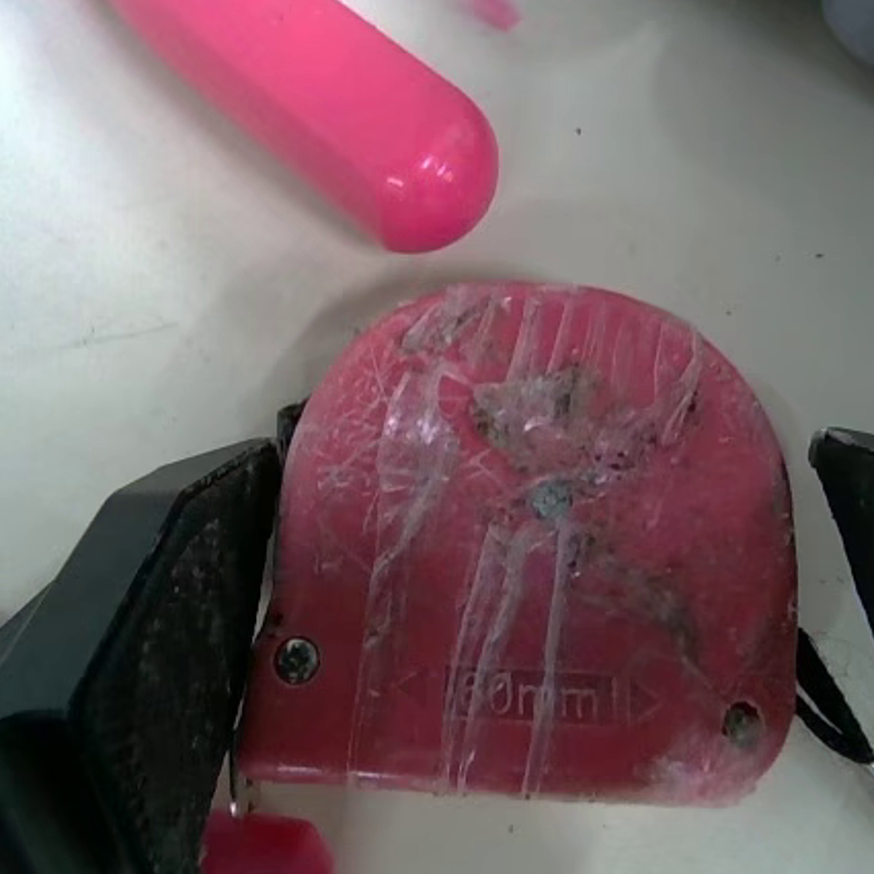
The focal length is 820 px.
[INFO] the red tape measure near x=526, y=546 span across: 5.4 centimetres.
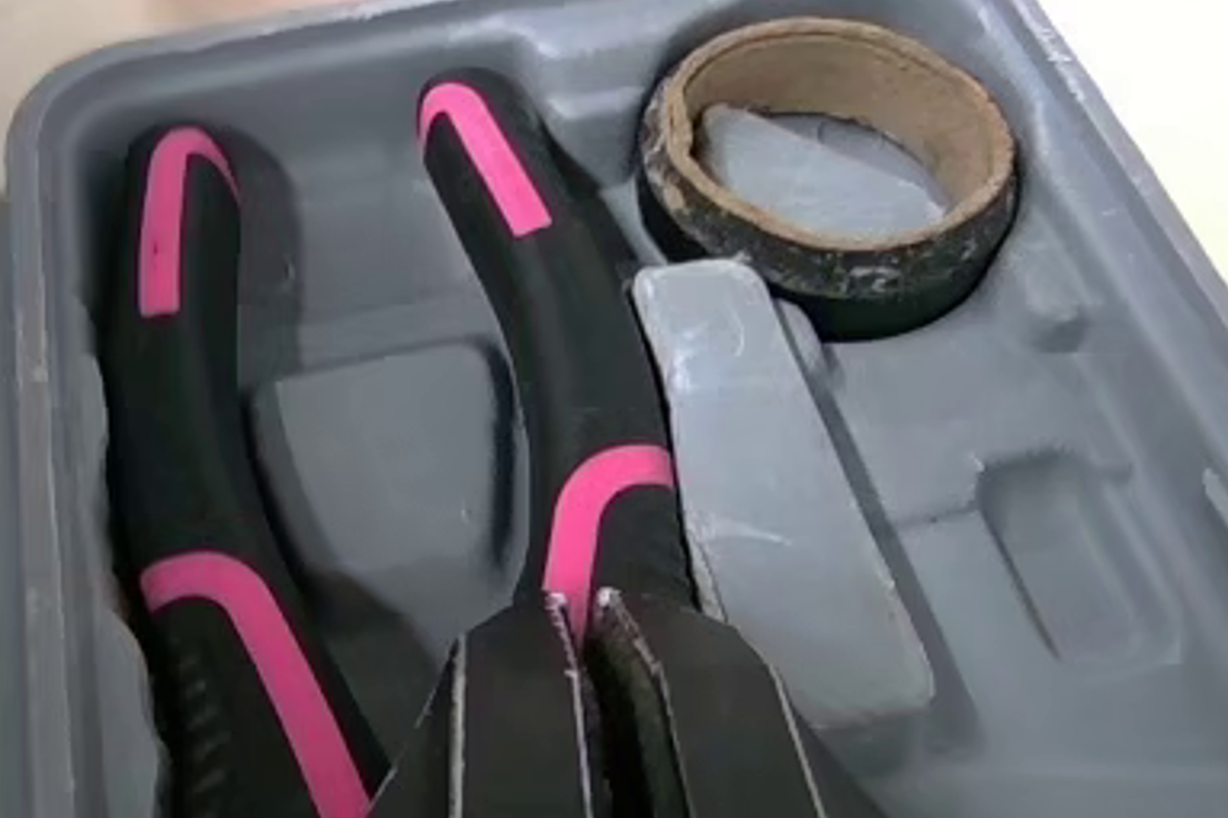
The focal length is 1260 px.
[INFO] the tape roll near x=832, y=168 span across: 3.8 centimetres.
